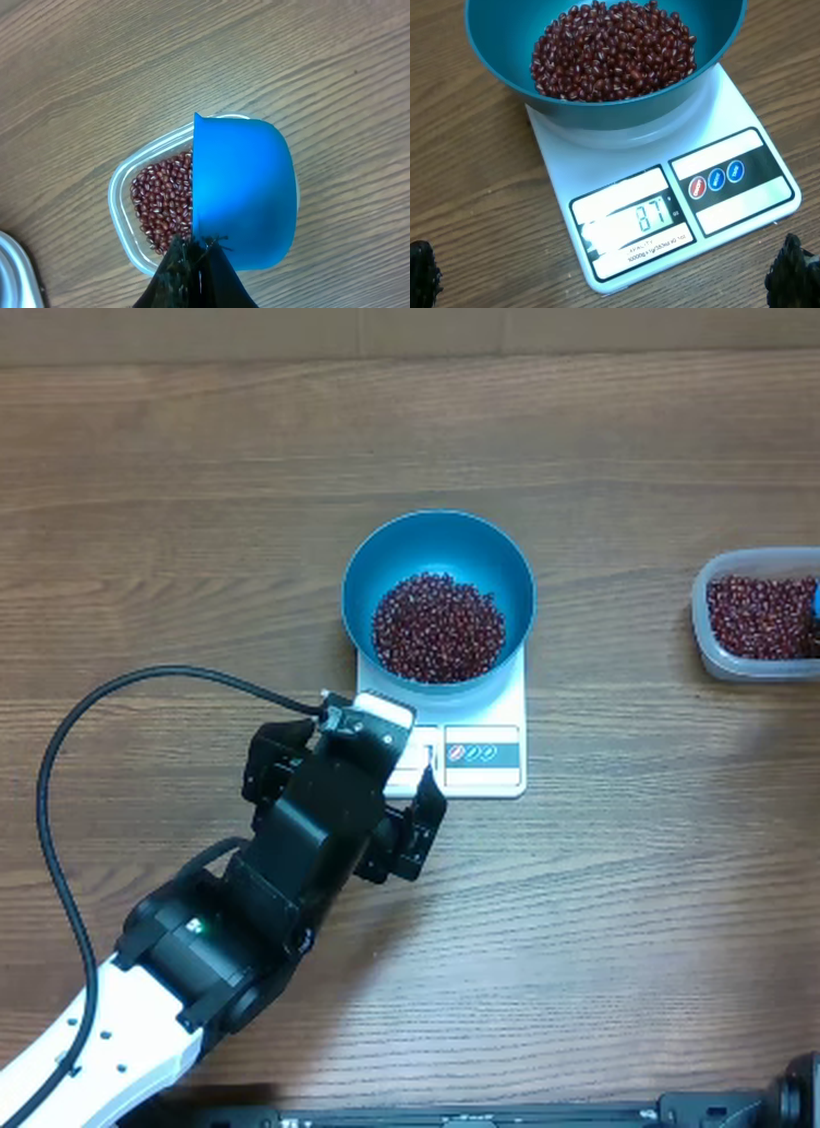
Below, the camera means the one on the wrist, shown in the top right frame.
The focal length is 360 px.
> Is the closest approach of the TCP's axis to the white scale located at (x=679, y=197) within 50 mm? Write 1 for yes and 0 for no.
0
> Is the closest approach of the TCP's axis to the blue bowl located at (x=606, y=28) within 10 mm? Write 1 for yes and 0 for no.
0
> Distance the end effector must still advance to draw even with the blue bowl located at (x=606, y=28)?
The along-axis distance from the fingertips to the blue bowl located at (x=606, y=28) works out to 196 mm.
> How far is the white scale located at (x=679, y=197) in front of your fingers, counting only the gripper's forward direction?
Along where the gripper points, the separation between its tips and the white scale located at (x=679, y=197) is 122 mm.
